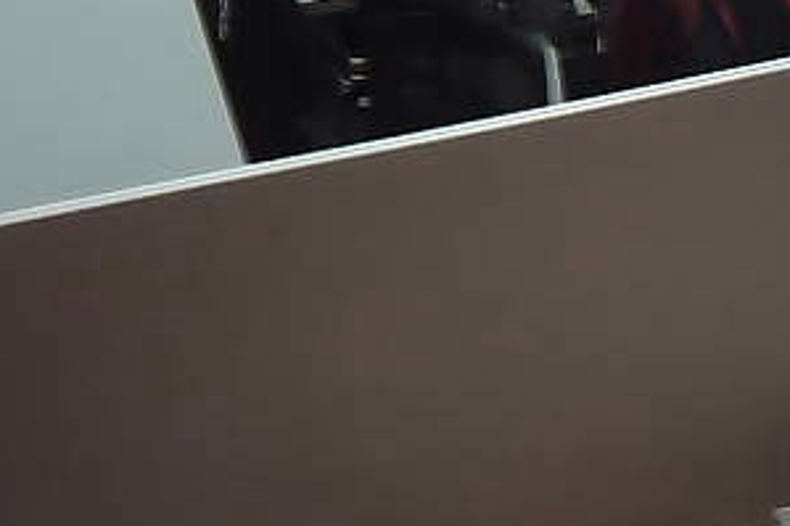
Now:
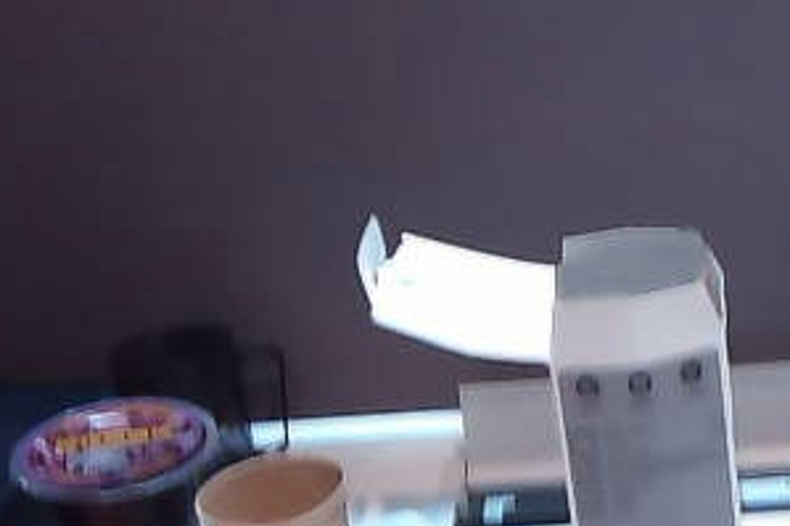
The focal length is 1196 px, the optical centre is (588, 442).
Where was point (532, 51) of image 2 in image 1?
[185, 352]
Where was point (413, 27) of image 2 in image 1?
[50, 349]
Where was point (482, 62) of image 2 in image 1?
[133, 370]
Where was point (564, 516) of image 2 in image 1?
out of view
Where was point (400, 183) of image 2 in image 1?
[70, 494]
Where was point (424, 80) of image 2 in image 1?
[73, 396]
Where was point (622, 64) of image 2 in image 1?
[283, 351]
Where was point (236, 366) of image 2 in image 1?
out of view
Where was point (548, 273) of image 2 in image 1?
out of view
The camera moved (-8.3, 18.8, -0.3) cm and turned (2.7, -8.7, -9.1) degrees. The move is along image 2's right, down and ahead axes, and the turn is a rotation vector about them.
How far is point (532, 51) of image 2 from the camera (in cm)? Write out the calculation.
In image 1: (185, 352)
Lens distortion: small
Corrected for the turn = (185, 352) rotated by (-2.7, 8.7, 9.1) degrees = (393, 365)
Parallax in y = 365 - 51 = 314 px
Pixels from centre = 365 - 442 = -77 px
Depth = (focal length × move down - pixels from centre × move ahead) / parallax = (1196 × 18.8 - (-77) × (-0.3)) / 314 = (22484.8 - 23.1) / 314 = 22461.7 / 314 = 71.5 cm
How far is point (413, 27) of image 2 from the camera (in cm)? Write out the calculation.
In image 1: (50, 349)
Lens distortion: small
Corrected for the turn = (50, 349) rotated by (-2.7, 8.7, 9.1) degrees = (272, 344)
Parallax in y = 344 - 27 = 317 px
Pixels from centre = 344 - 442 = -98 px
Depth = (focal length × move down - pixels from centre × move ahead) / parallax = (1196 × 18.8 - (-98) × (-0.3)) / 317 = (22484.8 - 29.4) / 317 = 22455.4 / 317 = 70.8 cm
